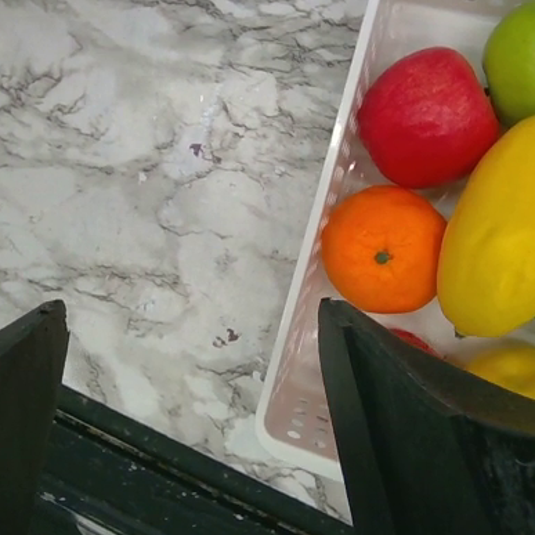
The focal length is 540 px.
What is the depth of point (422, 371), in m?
0.092
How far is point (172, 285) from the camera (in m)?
0.400
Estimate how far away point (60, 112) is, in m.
0.412
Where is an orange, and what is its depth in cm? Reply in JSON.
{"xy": [382, 237], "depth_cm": 29.2}
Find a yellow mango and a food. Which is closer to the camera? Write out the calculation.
Yellow mango: at (513, 234), depth ≈ 25.0 cm
Food: at (427, 120), depth ≈ 28.0 cm
Compare the depths: 25.0 < 28.0
Answer: yellow mango
